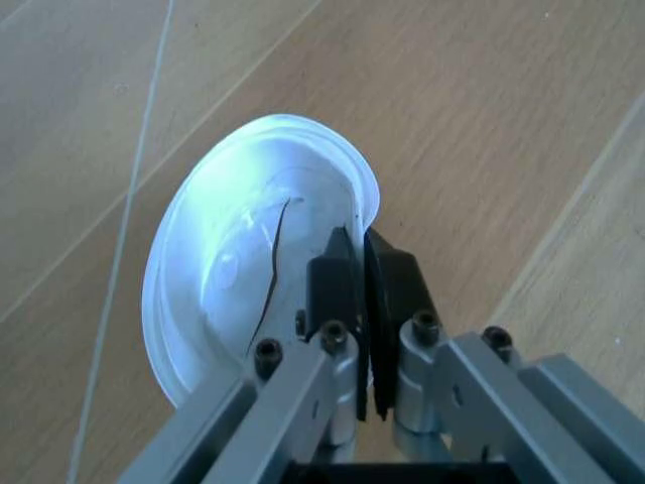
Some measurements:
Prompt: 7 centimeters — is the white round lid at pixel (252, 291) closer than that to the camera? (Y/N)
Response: N

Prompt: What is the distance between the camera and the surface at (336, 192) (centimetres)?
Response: approx. 14.8 centimeters

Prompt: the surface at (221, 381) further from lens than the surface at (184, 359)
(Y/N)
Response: N

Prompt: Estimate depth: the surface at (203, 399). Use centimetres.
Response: approx. 7.4 centimeters

